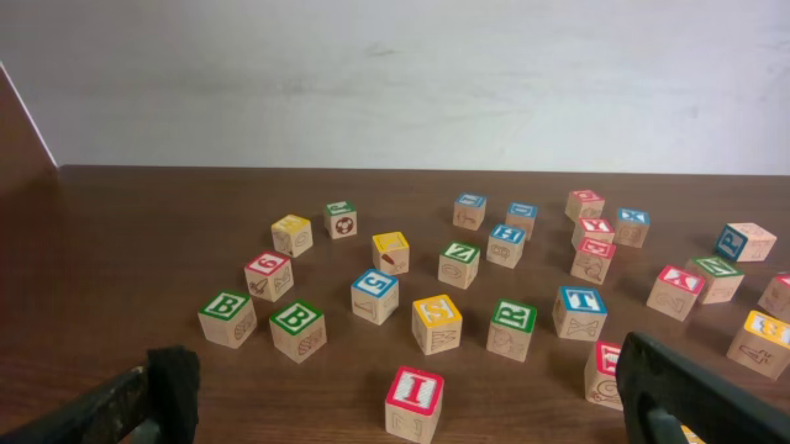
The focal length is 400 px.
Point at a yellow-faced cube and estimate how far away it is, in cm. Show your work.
Location: (291, 233)
Edges: (291, 215), (291, 255)
Size in the image = 255 - 215 = 40 px
Physical size: about 4.5 cm
Depth = focal length * physical size / size in the image = 400 * 4.5 / 40 = 45.0 cm
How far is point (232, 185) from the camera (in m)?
0.582
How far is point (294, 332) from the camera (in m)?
0.291
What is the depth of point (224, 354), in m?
0.311
